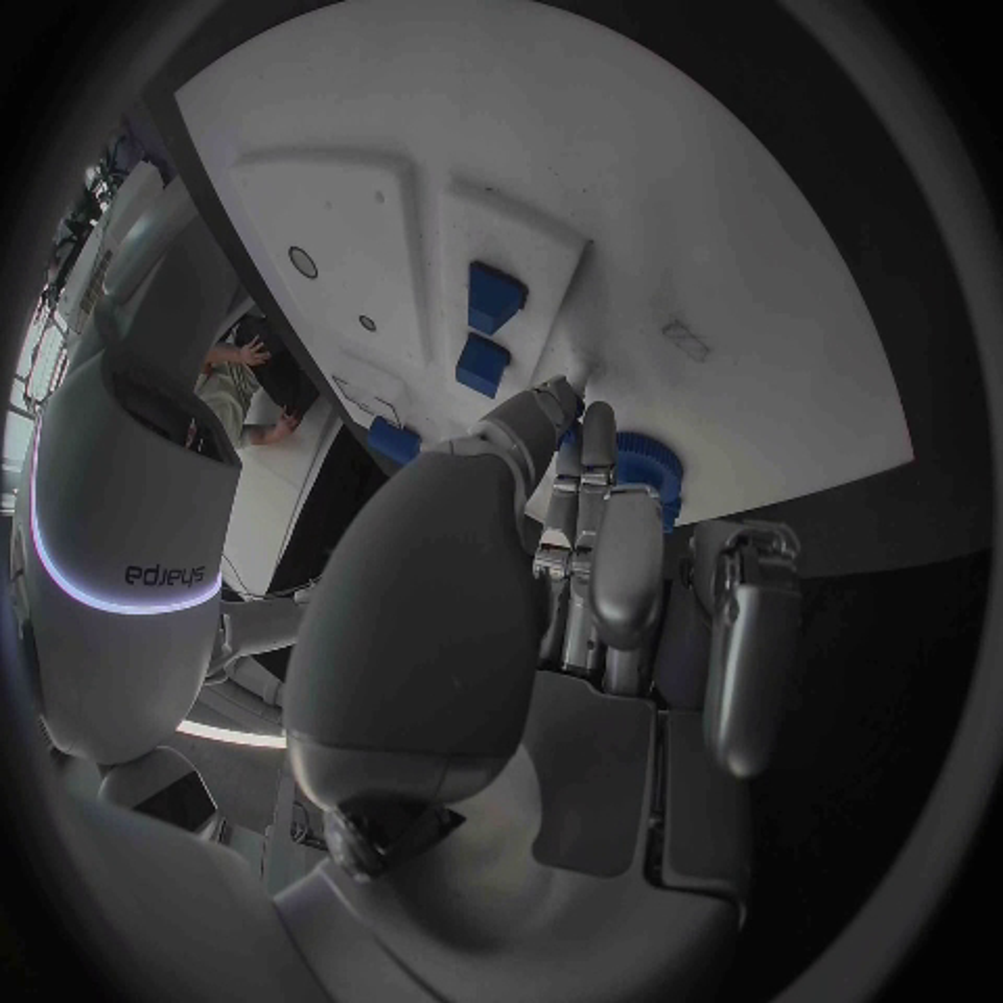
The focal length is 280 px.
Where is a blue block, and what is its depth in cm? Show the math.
Pixel: (496, 297)
Edges: (478, 328), (502, 273)
Apparent size = √((502 − 478)² + (328 − 273)²) = 60 px
Actual size ≈ 1.9 cm
Depth = focal length × actual size / apparent size = 280 × 1.9 / 60 = 8.9 cm
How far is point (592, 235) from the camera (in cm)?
7.0
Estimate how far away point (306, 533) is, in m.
1.500
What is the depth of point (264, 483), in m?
1.368
